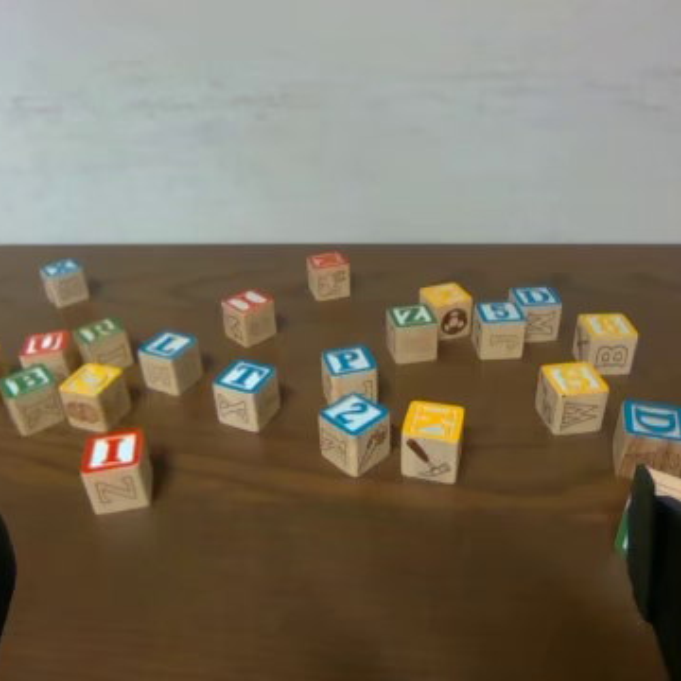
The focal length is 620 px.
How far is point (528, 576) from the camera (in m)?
0.283
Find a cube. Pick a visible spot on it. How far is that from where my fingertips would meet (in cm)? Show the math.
Where the fingertips would meet: pixel (312, 563), depth ≈ 9.5 cm
Cube: pixel (354, 422), depth ≈ 33.4 cm
Ahead = object depth − fingertip depth = 33.4 − 9.5 = 23.9 cm
Right of the fingertips ≈ 2.2 cm
Down from the fingertips ≈ 1.1 cm
Total distance = √(ahead² + right² + down²) = √(23.9² + 2.2² + 1.1²) = 24.0 cm
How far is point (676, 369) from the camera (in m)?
0.415
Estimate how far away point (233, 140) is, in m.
0.591
